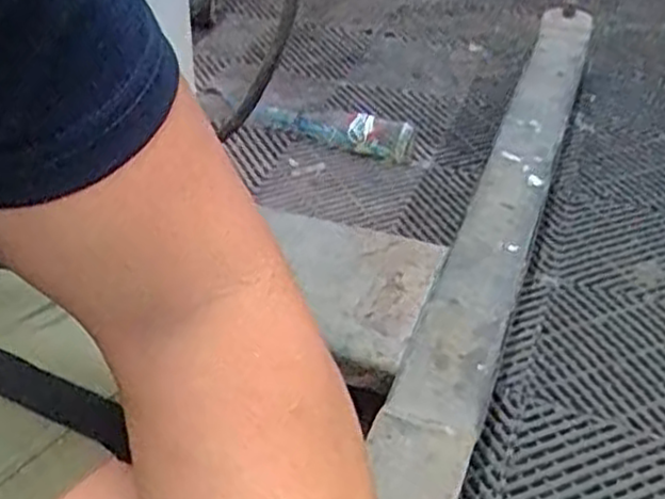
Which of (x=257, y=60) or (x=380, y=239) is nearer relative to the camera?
(x=380, y=239)

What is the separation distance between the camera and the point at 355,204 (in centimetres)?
114.6

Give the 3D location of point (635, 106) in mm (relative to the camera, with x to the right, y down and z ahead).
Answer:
(496, -235, 1375)

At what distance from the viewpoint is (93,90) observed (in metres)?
0.283

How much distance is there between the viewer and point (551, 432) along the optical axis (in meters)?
0.810

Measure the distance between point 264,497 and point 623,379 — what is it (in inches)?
25.71

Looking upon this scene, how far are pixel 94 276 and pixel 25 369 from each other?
0.433 feet

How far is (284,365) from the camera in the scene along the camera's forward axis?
0.333m

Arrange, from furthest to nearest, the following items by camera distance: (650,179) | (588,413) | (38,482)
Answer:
(650,179) → (588,413) → (38,482)

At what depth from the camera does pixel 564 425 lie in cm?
82.1

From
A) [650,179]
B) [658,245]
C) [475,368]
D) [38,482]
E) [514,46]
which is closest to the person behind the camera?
[38,482]

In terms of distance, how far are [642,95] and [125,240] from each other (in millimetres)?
1263

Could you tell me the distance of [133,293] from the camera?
12.34 inches

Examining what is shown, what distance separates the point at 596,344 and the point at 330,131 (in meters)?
0.515

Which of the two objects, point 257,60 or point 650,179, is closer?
point 650,179

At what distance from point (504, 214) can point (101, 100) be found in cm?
70.0

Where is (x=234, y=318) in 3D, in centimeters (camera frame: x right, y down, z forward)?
(-3.8, 2.7, 32.4)

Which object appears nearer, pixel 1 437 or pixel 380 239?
pixel 1 437

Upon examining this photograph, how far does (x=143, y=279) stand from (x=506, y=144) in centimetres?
85.2

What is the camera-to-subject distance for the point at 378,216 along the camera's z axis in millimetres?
1116

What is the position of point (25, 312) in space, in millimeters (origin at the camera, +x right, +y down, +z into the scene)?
(-169, 35, 451)

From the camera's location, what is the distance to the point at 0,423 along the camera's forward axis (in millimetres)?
387

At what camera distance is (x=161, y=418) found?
328mm
